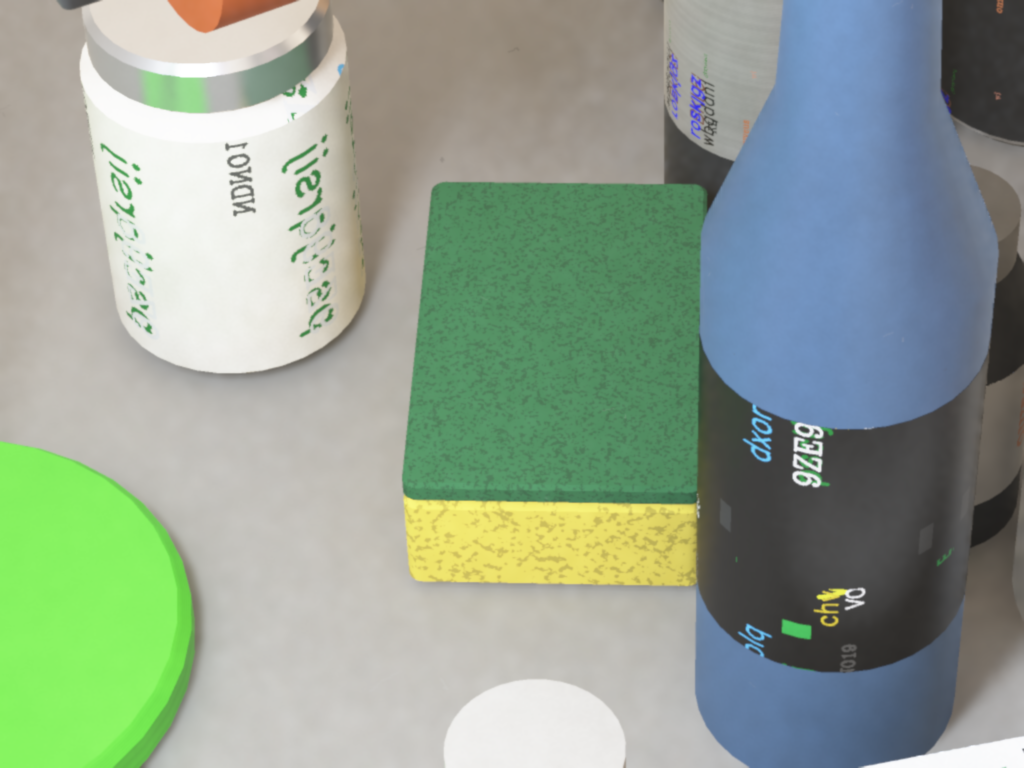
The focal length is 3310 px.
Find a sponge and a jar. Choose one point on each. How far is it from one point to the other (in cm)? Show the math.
Sponge: pixel (556, 385), depth ≈ 78.8 cm
Jar: pixel (225, 180), depth ≈ 79.2 cm
Difference in the image plane ≈ 9.3 cm
Depth difference = 79.2 - 78.8 = 0.4 cm
Total distance = √(difference in the image plane² + depth difference²) = √(9.3² + 0.4²) = 9.3 cm
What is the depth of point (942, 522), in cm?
69.4
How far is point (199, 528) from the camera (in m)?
0.807
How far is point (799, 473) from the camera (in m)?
0.675
